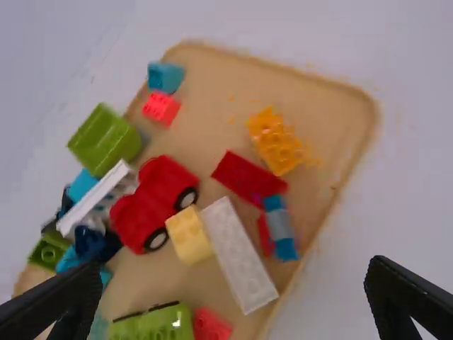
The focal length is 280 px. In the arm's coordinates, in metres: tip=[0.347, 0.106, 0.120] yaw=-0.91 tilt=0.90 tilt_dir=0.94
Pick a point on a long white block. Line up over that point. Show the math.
Long white block: at (239, 255)
Going straight down, the gripper lands at: (294, 281)
Error right in the image ≈ -0.043 m
Error up in the image ≈ 0.022 m
Image right, in the arm's axes = (cos(yaw), sin(yaw)) = (cos(-0.91), sin(-0.91)) = (0.614, -0.790)
Image up, in the arm's axes = (-sin(yaw), cos(yaw)) = (0.790, 0.614)
Move = error right × image right + error up × image up = -0.043 × (0.614, -0.790) + 0.022 × (0.790, 0.614) = (-0.009, 0.047) m
Goal = tip + move = (0.347, 0.106) + (-0.009, 0.047) = (0.338, 0.153) m
Length of the move = √((-0.009)² + 0.047²) = 0.048 m
Lined up before the move (within 0.02 m)? 0.048 ≥ 0.02, so no
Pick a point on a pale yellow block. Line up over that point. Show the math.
Pale yellow block: at (188, 234)
Going straight down, the gripper lands at: (294, 281)
Error right in the image ≈ -0.089 m
Error up in the image ≈ 0.040 m
Image right, in the arm's axes = (cos(yaw), sin(yaw)) = (cos(-0.91), sin(-0.91)) = (0.614, -0.790)
Image up, in the arm's axes = (-sin(yaw), cos(yaw)) = (0.790, 0.614)
Move = error right × image right + error up × image up = -0.089 × (0.614, -0.790) + 0.040 × (0.790, 0.614) = (-0.023, 0.095) m
Goal = tip + move = (0.347, 0.106) + (-0.023, 0.095) = (0.324, 0.201) m
Length of the move = √((-0.023)² + 0.095²) = 0.098 m
Lined up before the move (within 0.02 m)? 0.098 ≥ 0.02, so no
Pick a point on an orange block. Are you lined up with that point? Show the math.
Orange block: at (275, 142)
Going straight down, the gripper lands at: (294, 281)
Error right in the image ≈ -0.004 m
Error up in the image ≈ 0.116 m
Image right, in the arm's axes = (cos(yaw), sin(yaw)) = (cos(-0.91), sin(-0.91)) = (0.614, -0.790)
Image up, in the arm's axes = (-sin(yaw), cos(yaw)) = (0.790, 0.614)
Move = error right × image right + error up × image up = -0.004 × (0.614, -0.790) + 0.116 × (0.790, 0.614) = (0.089, 0.074) m
Goal = tip + move = (0.347, 0.106) + (0.089, 0.074) = (0.436, 0.180) m
Length of the move = √(0.089² + 0.074²) = 0.116 m
Lined up (within 0.02 m)? 0.116 ≥ 0.02, so no
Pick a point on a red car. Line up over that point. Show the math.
Red car: at (153, 201)
Going straight down, the gripper lands at: (294, 281)
Error right in the image ≈ -0.129 m
Error up in the image ≈ 0.076 m
Image right, in the arm's axes = (cos(yaw), sin(yaw)) = (cos(-0.91), sin(-0.91)) = (0.614, -0.790)
Image up, in the arm's axes = (-sin(yaw), cos(yaw)) = (0.790, 0.614)
Move = error right × image right + error up × image up = -0.129 × (0.614, -0.790) + 0.076 × (0.790, 0.614) = (-0.019, 0.149) m
Goal = tip + move = (0.347, 0.106) + (-0.019, 0.149) = (0.328, 0.255) m
Length of the move = √((-0.019)² + 0.149²) = 0.150 m
Lined up before the move (within 0.02 m)? 0.150 ≥ 0.02, so no
